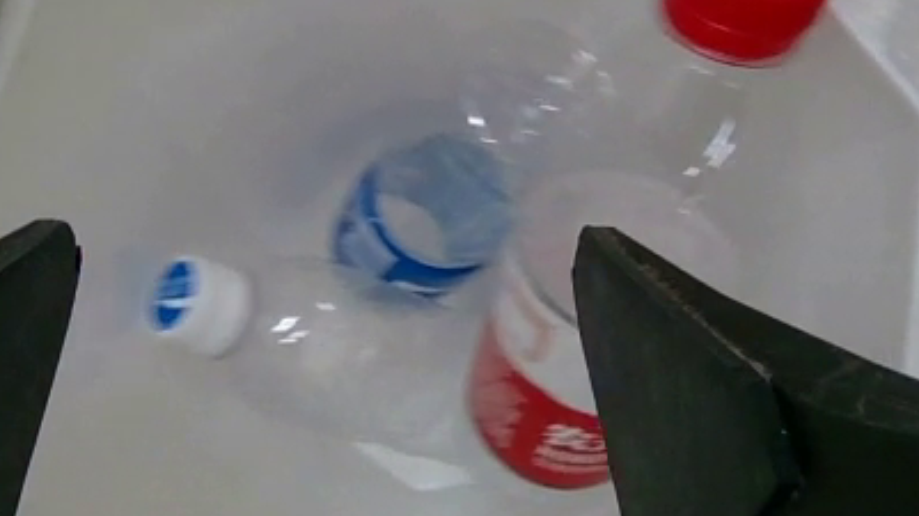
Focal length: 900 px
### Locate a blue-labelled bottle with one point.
column 415, row 216

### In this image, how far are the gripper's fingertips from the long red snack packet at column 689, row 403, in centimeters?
I can't answer that: there isn't a long red snack packet in the photo.

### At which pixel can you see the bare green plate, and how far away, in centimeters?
I can't find the bare green plate in this picture.

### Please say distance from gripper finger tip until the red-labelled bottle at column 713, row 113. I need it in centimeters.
12.6 cm

